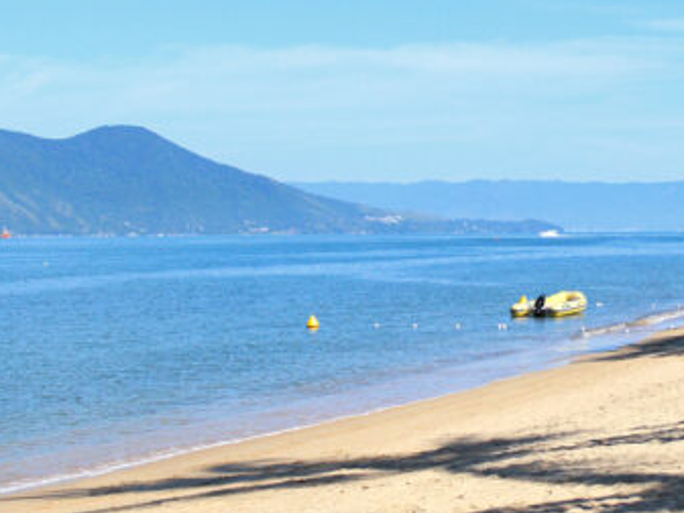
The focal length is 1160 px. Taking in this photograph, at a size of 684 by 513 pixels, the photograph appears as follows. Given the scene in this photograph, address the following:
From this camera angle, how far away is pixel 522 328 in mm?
40957

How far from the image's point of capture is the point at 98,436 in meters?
21.6

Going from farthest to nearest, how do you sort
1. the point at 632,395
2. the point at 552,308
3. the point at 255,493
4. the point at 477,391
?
the point at 552,308
the point at 477,391
the point at 632,395
the point at 255,493

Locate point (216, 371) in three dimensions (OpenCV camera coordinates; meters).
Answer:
(-3.24, 3.07, 31.24)

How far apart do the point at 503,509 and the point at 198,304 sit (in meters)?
52.1

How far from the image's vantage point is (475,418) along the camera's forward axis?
1867 cm

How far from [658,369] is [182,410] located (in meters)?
9.82

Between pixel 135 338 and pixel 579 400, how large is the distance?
25.7 meters

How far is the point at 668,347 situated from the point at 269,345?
47.1 feet

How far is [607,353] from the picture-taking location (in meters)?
29.5

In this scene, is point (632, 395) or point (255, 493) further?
point (632, 395)

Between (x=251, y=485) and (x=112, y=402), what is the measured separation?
12.3 m

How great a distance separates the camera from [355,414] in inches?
881

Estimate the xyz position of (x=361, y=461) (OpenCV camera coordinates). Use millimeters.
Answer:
(269, 2689, 15180)

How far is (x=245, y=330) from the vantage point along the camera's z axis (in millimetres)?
44221

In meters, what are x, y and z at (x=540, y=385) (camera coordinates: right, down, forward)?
(4.05, 2.64, 23.27)

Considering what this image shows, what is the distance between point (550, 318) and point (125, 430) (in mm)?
25542

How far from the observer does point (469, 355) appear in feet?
109

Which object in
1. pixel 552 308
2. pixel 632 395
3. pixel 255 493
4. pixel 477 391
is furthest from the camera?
pixel 552 308

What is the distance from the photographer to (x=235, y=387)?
27865 millimetres

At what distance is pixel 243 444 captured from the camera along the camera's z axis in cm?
1905
